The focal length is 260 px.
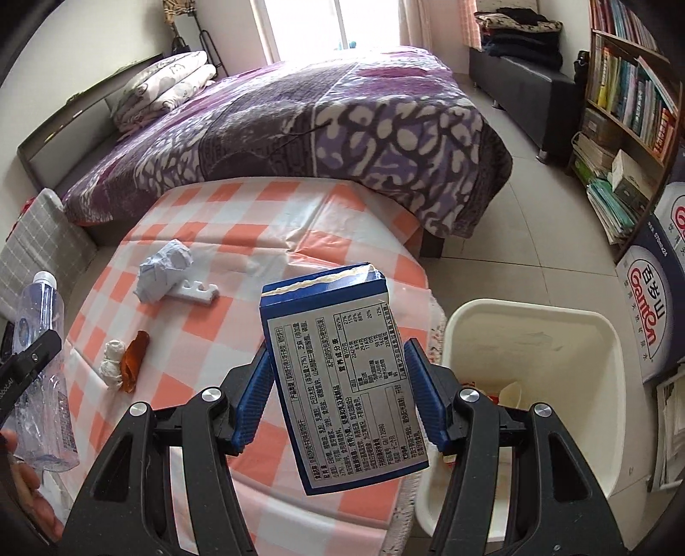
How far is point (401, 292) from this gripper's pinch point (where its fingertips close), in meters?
0.14

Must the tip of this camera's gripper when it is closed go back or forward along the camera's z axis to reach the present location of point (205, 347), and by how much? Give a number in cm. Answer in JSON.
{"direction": "forward", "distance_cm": 12.0}

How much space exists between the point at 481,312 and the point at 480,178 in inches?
10.61

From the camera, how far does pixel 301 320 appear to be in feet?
0.35

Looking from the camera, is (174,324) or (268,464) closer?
(268,464)

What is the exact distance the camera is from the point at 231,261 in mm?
307

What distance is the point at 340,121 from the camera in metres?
0.38

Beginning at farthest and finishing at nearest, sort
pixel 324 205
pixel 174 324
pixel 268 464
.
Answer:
pixel 324 205, pixel 174 324, pixel 268 464

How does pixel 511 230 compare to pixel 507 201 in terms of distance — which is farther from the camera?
pixel 507 201

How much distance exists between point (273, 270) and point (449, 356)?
0.651 feet

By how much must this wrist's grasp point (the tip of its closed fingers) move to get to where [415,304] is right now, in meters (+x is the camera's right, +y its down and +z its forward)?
(0.069, -0.012, 0.117)

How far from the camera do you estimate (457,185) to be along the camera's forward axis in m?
0.36

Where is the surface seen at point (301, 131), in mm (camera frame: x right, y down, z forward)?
(-70, -250, 394)

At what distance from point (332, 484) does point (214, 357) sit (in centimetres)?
20.2

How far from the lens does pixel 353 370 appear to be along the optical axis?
0.10 m

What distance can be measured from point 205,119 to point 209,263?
44.3 centimetres

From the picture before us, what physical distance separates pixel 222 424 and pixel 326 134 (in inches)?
16.88

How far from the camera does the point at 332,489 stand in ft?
0.28

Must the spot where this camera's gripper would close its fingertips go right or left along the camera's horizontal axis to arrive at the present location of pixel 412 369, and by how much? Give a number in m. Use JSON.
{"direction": "right", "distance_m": 0.027}

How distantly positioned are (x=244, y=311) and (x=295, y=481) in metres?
0.18

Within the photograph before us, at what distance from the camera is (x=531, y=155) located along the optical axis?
0.83 meters

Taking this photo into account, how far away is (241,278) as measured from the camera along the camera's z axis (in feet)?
0.96

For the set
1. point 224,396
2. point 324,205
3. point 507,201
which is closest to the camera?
point 224,396

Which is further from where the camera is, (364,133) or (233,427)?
(364,133)

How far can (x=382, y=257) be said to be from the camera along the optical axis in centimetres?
30.1

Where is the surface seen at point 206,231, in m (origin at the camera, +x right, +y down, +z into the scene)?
(-0.200, -0.071, 0.347)

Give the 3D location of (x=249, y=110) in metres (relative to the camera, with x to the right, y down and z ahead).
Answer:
(-0.197, -0.358, 0.452)
